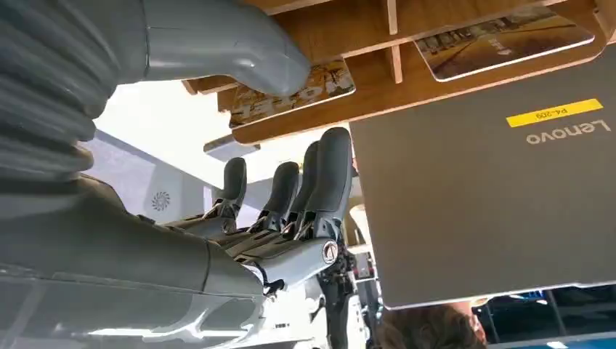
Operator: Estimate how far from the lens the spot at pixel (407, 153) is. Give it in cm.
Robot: ~29.6 centimetres
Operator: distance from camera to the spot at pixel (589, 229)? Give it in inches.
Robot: ~8.8 inches
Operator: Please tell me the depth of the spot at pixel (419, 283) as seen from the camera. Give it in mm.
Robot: ~234 millimetres
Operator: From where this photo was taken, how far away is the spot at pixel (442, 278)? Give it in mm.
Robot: ~231 millimetres
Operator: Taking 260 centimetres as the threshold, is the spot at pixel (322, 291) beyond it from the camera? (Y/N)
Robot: N
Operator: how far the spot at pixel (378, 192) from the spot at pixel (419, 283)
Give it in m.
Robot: ~0.085 metres
